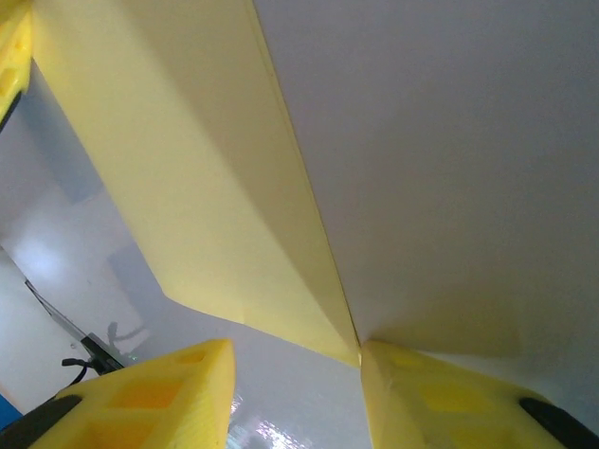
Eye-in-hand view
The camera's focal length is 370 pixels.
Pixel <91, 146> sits 130 mm from the camera.
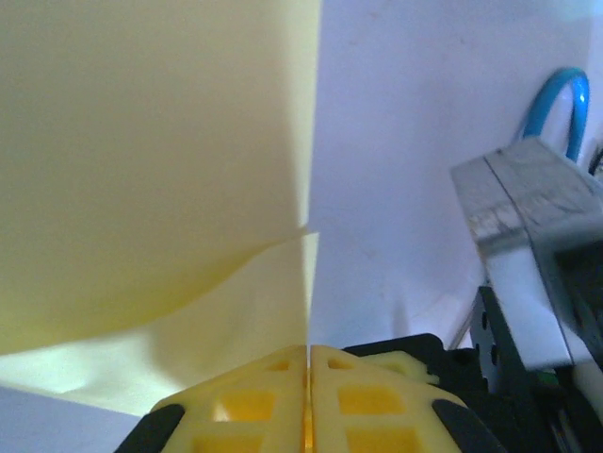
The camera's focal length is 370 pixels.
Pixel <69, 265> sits 79 mm from the camera.
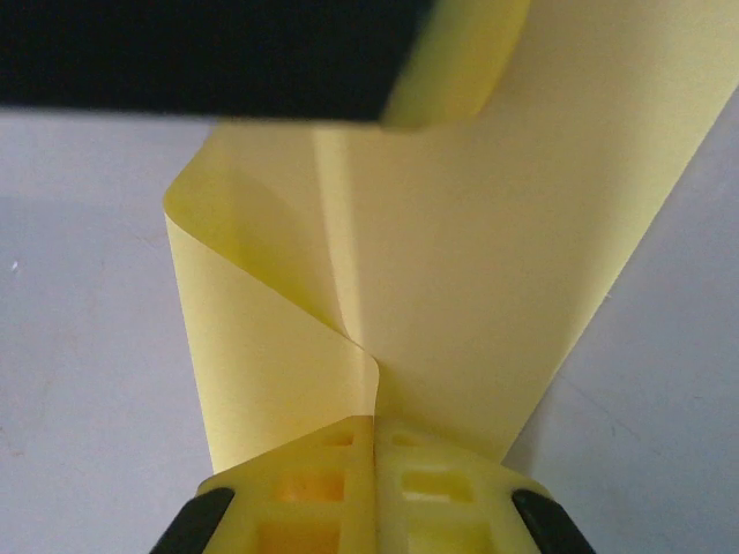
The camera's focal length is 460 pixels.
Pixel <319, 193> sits 103 mm from the camera.
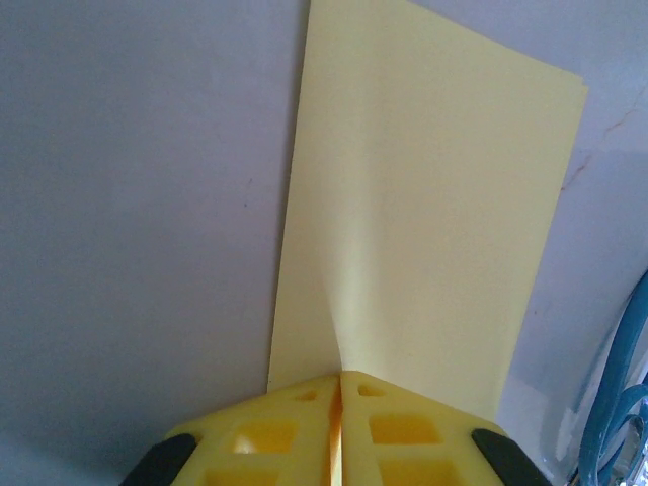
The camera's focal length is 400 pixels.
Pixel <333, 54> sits 67 mm from the camera.
